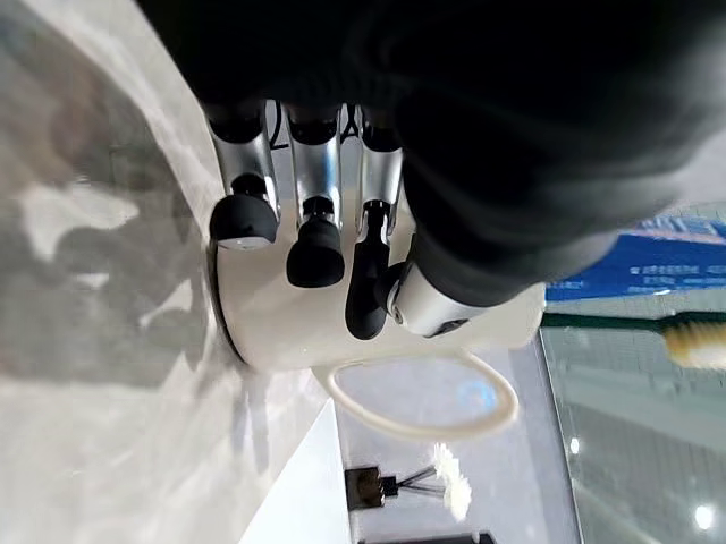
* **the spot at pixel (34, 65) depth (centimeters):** 7
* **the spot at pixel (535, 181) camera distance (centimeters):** 5
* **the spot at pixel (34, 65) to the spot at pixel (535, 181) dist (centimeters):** 10
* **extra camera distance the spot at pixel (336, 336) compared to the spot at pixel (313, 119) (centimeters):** 4
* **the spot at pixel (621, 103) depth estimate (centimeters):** 4
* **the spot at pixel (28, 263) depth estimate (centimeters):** 6
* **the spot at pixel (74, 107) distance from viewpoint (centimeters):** 8
